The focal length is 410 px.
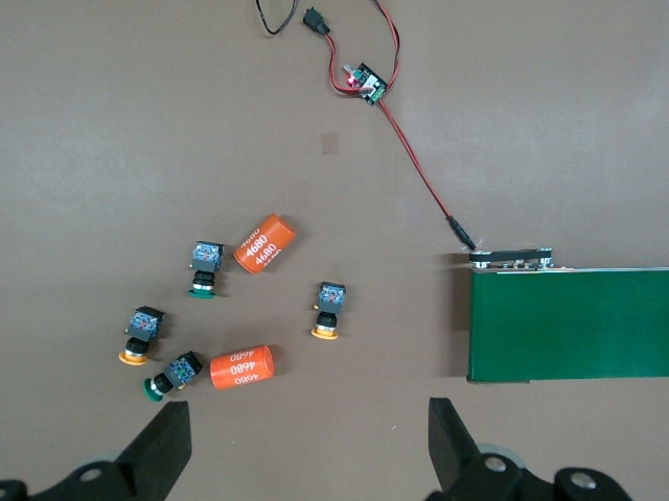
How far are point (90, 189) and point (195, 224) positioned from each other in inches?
6.20

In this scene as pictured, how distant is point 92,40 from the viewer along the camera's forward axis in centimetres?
55.0

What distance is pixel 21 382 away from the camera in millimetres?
608

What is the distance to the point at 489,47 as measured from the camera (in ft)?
1.83

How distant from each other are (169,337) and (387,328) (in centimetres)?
32.6

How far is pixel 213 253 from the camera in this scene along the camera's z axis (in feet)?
1.84

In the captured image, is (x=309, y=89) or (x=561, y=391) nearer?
(x=309, y=89)

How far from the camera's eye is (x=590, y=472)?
97 mm

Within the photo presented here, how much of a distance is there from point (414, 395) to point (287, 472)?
234mm

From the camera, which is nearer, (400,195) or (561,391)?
(400,195)

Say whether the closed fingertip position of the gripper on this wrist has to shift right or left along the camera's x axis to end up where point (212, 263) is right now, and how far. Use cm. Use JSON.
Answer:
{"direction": "left", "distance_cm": 16.3}

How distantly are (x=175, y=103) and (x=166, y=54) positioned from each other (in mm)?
66

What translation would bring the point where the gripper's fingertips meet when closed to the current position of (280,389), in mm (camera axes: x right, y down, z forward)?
(-77, 144, 453)

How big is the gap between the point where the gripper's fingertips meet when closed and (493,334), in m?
0.43

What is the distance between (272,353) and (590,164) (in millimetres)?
541

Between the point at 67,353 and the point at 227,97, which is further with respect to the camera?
the point at 67,353

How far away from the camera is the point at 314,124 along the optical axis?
56.8 centimetres

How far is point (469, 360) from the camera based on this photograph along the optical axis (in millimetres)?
549

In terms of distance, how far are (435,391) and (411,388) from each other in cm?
3.8

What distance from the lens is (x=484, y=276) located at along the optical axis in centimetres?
53.0

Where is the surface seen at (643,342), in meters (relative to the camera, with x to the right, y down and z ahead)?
(0.409, 0.118, 0.537)

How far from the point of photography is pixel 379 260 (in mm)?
594

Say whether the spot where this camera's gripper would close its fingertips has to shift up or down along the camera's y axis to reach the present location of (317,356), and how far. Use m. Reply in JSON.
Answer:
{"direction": "down", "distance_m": 0.091}

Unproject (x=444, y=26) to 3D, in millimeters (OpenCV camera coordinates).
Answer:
(147, -315, 554)

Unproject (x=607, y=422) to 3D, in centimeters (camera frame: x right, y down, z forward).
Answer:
(42.2, 26.2, 62.8)
